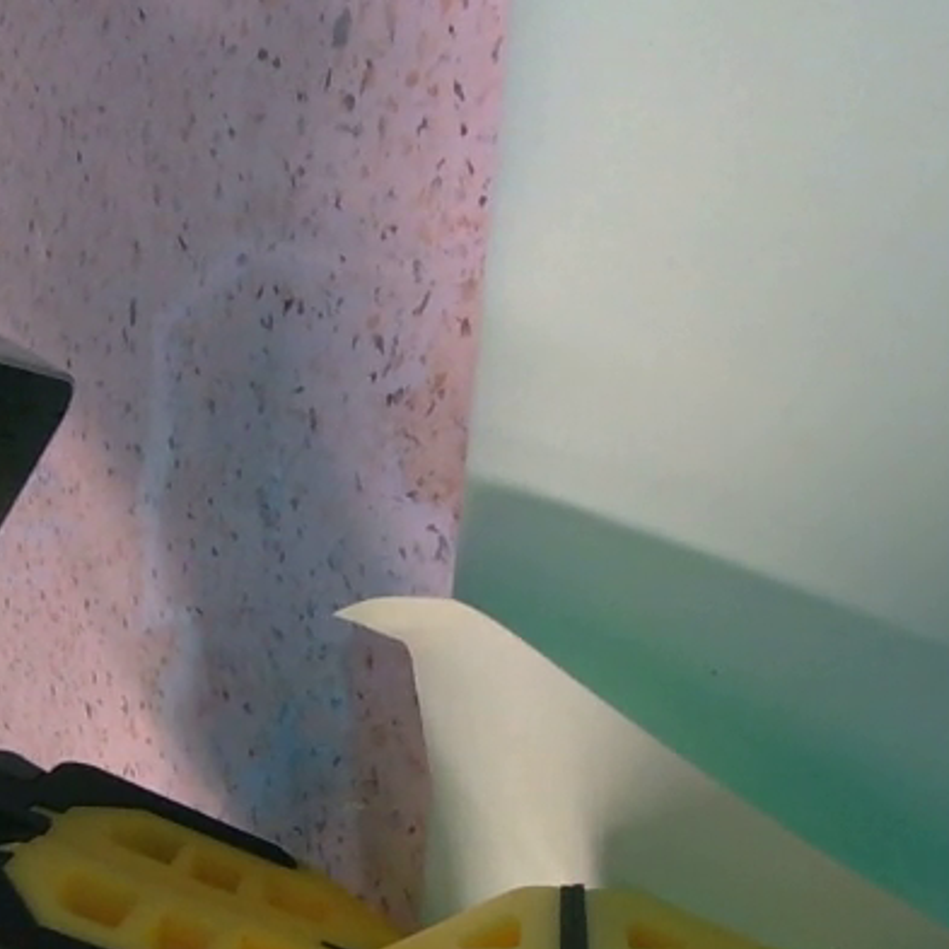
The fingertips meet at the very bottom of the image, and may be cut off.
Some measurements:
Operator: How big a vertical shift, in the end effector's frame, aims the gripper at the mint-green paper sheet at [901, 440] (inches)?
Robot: up by 1.9 inches
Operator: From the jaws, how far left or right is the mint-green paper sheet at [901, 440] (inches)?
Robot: right by 1.1 inches
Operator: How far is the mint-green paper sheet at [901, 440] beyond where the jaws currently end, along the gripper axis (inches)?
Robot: around 0.4 inches
